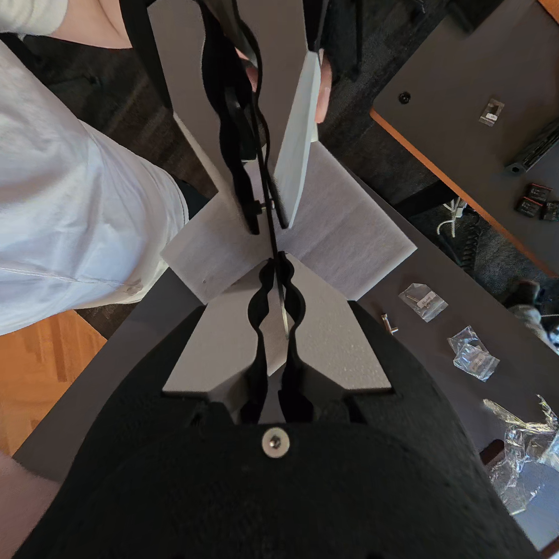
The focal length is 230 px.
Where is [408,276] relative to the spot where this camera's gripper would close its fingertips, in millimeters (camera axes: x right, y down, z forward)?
(204, 8, 213)

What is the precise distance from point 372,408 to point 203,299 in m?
0.366

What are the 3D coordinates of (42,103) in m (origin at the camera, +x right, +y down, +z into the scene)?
(-0.253, -0.188, 0.250)

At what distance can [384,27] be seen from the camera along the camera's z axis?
4.214ft

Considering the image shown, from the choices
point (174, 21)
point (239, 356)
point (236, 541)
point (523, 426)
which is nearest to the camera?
point (236, 541)

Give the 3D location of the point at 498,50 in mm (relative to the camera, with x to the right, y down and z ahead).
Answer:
(598, -625, 640)

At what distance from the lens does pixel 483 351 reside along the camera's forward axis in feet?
1.191

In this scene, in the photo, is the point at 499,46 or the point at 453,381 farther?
the point at 499,46

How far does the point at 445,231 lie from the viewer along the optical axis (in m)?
1.342

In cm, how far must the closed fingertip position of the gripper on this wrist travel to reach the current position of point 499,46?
99.2

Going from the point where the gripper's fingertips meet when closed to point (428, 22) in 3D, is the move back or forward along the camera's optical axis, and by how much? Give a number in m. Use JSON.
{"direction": "forward", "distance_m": 1.111}

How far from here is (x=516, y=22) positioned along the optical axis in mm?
631

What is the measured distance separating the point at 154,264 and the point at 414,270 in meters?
0.455

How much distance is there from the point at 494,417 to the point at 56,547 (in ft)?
1.734

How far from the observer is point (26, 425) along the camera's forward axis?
65.26 inches

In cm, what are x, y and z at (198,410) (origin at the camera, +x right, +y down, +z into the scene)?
(-2.1, 3.4, 6.0)

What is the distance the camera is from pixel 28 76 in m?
0.244

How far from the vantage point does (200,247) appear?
15.33 inches

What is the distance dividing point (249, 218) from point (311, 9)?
75mm

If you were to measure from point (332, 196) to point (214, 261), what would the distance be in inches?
8.52

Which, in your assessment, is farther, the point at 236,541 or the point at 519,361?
the point at 519,361

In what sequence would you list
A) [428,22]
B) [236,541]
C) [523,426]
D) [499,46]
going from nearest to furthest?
[236,541], [523,426], [499,46], [428,22]

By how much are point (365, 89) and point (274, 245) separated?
5.440ft

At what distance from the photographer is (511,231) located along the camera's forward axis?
676mm

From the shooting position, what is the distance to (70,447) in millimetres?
439

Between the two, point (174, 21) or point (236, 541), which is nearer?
point (236, 541)

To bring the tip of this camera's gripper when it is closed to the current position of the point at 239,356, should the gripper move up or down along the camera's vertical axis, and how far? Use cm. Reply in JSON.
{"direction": "down", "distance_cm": 3.7}
